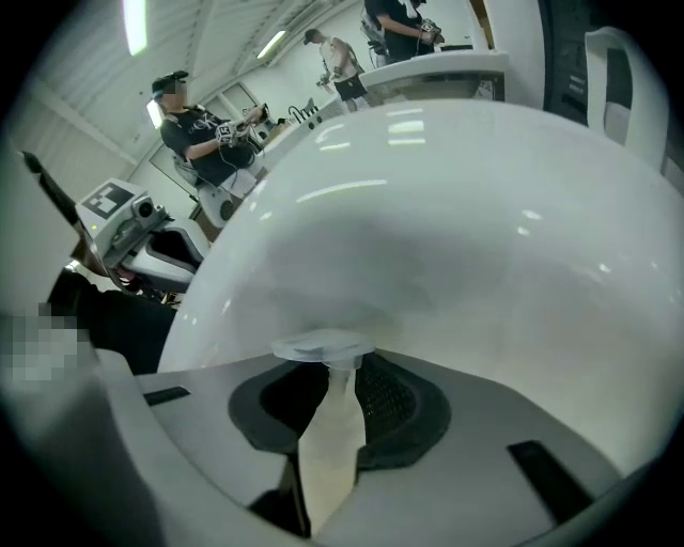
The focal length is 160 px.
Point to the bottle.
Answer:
(328, 450)

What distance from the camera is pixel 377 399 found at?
75 millimetres

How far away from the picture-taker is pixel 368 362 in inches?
3.26

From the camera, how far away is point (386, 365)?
74mm

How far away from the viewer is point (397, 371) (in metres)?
0.069

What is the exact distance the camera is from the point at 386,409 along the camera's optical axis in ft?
0.221

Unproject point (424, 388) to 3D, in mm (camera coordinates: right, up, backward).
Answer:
(34, -49, -54)

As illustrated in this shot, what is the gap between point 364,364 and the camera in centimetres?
8.5

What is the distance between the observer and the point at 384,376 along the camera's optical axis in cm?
7.2

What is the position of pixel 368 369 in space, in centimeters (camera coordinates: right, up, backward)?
(1.4, -5.6, -8.3)

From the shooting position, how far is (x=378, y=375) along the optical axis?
0.248ft
